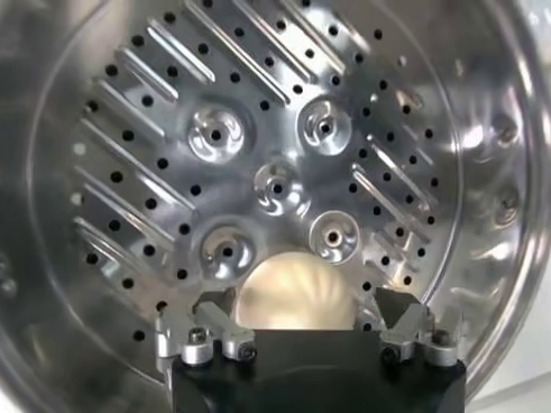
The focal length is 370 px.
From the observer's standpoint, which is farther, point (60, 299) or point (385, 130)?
point (385, 130)

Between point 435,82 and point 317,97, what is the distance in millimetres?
89

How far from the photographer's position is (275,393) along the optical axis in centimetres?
12.6

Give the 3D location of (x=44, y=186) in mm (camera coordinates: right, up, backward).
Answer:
(-122, 10, -198)

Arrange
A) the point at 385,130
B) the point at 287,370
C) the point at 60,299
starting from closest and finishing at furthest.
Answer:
the point at 287,370, the point at 60,299, the point at 385,130

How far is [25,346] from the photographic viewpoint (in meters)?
0.160

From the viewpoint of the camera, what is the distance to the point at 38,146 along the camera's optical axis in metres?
0.194

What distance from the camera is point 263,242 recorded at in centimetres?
24.2

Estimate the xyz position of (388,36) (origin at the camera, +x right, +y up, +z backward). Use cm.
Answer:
(7.7, 11.6, -24.6)

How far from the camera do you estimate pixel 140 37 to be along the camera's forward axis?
212 millimetres

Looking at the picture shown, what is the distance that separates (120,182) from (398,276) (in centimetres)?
19.8

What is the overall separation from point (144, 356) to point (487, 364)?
7.93 inches

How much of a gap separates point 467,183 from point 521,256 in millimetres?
69

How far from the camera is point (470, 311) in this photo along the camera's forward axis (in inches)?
8.85

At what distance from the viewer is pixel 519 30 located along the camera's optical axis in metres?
0.192

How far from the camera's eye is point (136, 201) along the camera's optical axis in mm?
218

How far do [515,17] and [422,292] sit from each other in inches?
7.23

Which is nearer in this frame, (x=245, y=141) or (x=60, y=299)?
(x=60, y=299)

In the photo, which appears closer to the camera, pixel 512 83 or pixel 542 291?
pixel 512 83

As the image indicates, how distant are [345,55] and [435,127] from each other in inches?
3.30

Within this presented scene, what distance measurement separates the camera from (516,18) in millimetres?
190

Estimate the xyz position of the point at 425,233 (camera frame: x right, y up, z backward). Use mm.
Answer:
(111, -20, -266)

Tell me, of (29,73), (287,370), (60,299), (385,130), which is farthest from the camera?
(385,130)
